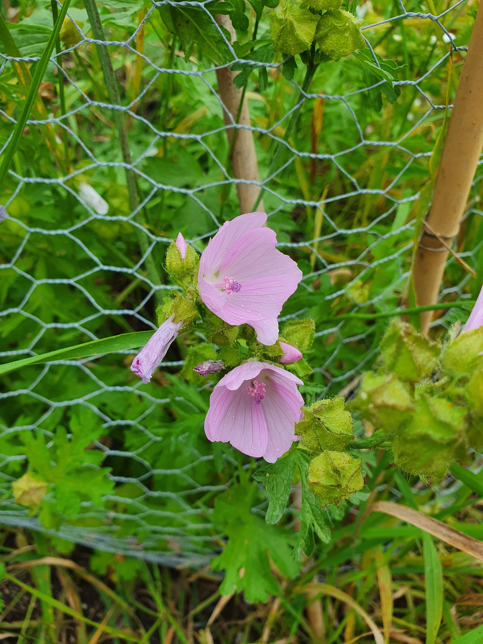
[request] Can you estimate how wide the green leaf at pixel <250, 545> actually is? Report lengths in cm.
[reply] roughly 6.3 cm
[request] What does the green flower bud at pixel <431, 438> measure across? Report lengths in cm.
[reply] roughly 2.0 cm
[request] How far should the jaws open to grab the pink flower at pixel <247, 275>? Report lengths in cm.
[reply] roughly 4.8 cm
[request] Looking at the picture, what's the actual width of the bamboo cane at pixel <242, 134>? Report lengths in cm.
[reply] roughly 1.1 cm
[request] Check the length of the flower petal at pixel <281, 416>. Report lengths in cm.
[reply] roughly 3.1 cm
[request] Depth of the flower petal at pixel <281, 416> from the viewer? Report lengths in cm.
[reply] roughly 24.9 cm
